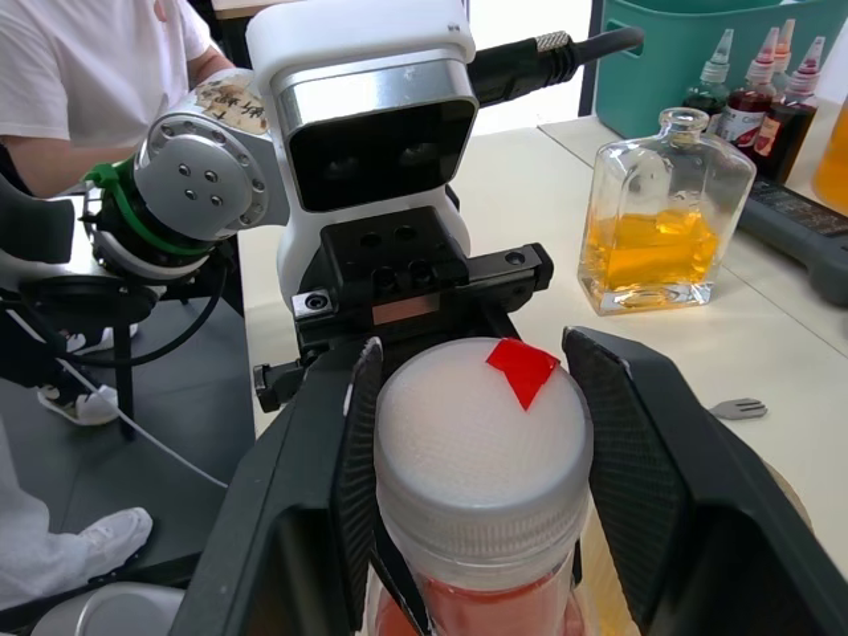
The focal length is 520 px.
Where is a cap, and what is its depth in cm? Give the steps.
Position in the image: (478, 431)
Edges: (483, 338), (483, 588)
Size in the image = 588 - 338 = 250 px
True size: about 4.2 cm
Distance = focal length * true size / size in the image = 520 * 4.2 / 250 = 8.7 cm
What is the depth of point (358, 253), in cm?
13.7
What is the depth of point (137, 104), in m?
0.842
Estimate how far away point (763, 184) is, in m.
0.471
